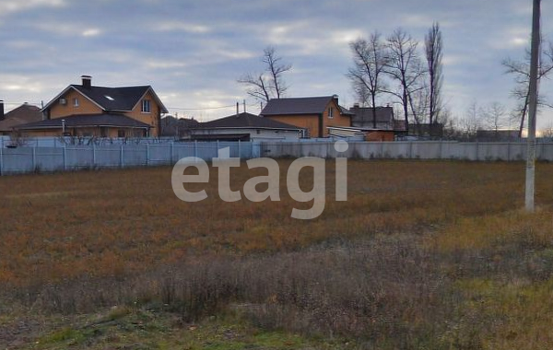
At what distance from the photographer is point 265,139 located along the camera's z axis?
198 ft

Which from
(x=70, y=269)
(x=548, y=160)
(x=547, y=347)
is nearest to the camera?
(x=547, y=347)

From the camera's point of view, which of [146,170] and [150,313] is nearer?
[150,313]

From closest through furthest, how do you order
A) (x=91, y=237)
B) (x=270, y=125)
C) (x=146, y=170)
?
(x=91, y=237) → (x=146, y=170) → (x=270, y=125)

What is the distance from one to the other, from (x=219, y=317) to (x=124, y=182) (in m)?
23.8

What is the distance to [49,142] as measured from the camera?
4928 centimetres

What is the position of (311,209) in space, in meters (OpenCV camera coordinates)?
(1.02, 1.03, 18.81)

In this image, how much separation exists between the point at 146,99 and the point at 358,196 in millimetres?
42420

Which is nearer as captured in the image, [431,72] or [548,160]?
[548,160]

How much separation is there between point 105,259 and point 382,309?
19.4 ft

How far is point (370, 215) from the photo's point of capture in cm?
1690

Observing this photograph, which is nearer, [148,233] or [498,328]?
[498,328]

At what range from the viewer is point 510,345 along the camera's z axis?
5.70 m

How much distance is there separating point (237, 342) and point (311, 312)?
1085mm

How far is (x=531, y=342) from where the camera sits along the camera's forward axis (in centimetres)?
573

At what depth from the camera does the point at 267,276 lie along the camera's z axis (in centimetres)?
823

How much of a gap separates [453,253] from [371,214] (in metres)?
6.74

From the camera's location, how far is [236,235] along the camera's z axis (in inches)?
549

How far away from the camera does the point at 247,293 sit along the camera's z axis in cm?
774

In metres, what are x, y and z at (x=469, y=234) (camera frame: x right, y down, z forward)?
(4.05, 1.25, 13.36)

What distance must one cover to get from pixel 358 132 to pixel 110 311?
67.4 m

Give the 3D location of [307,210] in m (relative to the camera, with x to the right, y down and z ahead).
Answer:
(0.90, 1.04, 18.55)

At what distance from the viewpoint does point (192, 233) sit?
14377 millimetres
